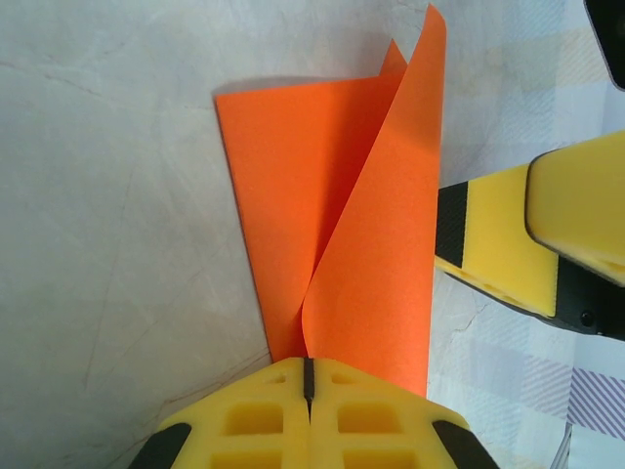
depth at point (595, 279) - 13.1 cm
less depth (point (560, 126) vs point (63, 233)) - point (63, 233)
point (608, 405) / point (63, 233) distance - 74.9 cm
